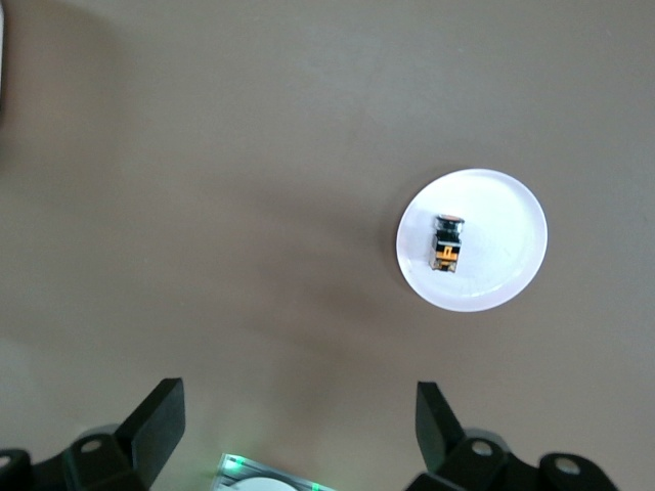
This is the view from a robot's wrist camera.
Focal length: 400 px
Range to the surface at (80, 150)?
It's 52.6 centimeters away.
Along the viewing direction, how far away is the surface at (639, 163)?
Close to 47.0 centimeters.
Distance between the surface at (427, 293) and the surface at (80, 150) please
Around 50.1 centimeters, point to point.
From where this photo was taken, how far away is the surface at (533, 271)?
That's 50.3 centimeters.
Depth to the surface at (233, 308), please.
Close to 57.0 centimeters.
